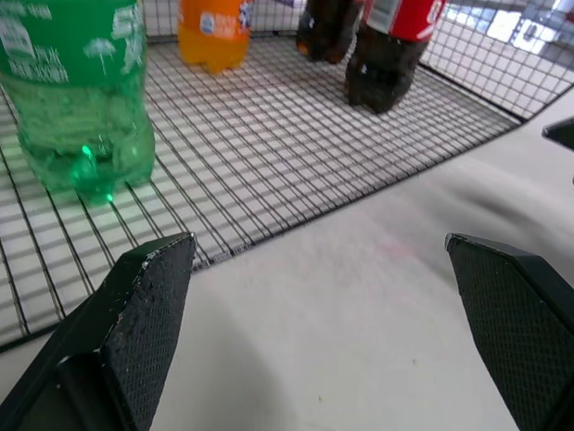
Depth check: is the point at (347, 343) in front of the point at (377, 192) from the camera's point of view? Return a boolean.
true
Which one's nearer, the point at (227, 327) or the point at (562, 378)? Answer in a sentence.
The closer one is the point at (562, 378).
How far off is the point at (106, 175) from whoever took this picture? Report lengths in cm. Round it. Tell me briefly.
18 cm or so.
